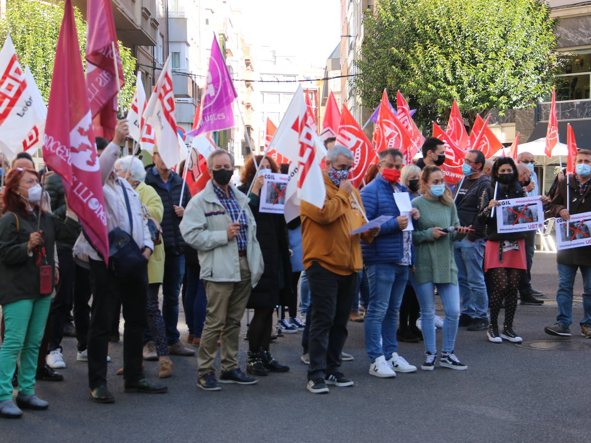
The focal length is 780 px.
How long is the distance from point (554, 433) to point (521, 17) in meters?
24.1

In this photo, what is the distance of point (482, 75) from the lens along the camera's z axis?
26.8 metres

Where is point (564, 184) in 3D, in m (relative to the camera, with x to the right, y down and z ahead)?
(3.15, -0.43, 9.10)

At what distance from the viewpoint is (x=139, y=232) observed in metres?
6.19

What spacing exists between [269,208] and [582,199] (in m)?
4.08

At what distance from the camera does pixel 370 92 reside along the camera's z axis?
31.1 m

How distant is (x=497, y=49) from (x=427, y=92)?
2.79m

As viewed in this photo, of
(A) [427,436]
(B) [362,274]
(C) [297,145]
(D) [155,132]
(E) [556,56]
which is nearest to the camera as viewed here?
(A) [427,436]

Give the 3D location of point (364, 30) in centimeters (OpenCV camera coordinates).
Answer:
(473, -1304, 5315)

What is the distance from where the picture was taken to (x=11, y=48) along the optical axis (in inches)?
335

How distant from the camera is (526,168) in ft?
34.7

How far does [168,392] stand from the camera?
6.39 meters

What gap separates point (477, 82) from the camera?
27178 millimetres

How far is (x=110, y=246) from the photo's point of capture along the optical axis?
597cm

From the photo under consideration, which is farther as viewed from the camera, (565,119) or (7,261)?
(565,119)

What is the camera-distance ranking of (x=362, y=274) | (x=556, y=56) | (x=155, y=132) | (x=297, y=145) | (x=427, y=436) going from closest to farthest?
(x=427, y=436), (x=297, y=145), (x=155, y=132), (x=362, y=274), (x=556, y=56)

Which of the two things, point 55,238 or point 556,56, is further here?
point 556,56

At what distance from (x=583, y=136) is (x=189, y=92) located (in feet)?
84.8

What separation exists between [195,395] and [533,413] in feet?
8.59

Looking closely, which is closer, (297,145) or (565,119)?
(297,145)

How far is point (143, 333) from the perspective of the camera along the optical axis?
6.48 meters

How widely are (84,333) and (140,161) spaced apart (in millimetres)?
1832

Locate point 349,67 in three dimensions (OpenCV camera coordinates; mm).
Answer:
(5156, -14661, 74019)
